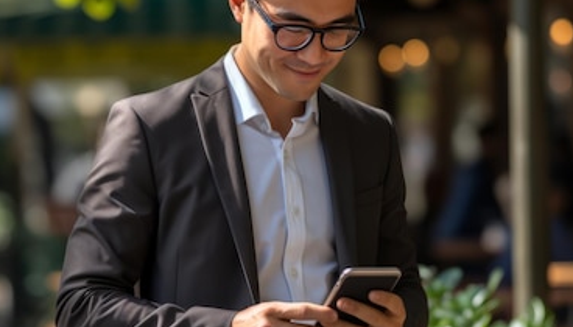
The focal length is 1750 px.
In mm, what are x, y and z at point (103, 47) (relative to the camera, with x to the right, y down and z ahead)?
(-1697, -1076, 16276)

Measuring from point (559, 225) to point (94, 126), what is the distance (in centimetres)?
790

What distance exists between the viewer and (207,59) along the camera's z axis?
15.5m

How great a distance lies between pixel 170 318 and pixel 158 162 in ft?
0.98

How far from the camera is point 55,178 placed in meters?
32.2

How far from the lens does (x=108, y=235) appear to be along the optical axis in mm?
3127

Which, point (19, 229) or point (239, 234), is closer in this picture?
point (239, 234)

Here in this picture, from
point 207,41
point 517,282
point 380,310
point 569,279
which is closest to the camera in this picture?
point 380,310

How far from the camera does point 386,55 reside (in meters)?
21.4

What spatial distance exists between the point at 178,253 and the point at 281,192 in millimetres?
228

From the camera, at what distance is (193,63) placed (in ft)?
51.7

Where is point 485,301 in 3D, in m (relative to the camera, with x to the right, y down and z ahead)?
(0.62, 0.43, 5.45)

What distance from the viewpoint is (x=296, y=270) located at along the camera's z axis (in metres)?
3.20

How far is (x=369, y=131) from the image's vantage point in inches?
135

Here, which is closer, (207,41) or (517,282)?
(517,282)

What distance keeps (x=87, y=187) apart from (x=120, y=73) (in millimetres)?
13159

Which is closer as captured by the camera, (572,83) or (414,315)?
(414,315)

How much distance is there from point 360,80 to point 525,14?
15799mm

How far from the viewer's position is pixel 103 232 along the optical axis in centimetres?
313

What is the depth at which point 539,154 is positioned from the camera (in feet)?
18.8

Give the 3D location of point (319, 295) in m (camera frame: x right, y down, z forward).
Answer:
(0.06, 0.24, 3.23)

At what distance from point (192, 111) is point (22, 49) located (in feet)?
44.5

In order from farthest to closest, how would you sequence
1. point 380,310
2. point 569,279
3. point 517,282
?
1. point 569,279
2. point 517,282
3. point 380,310
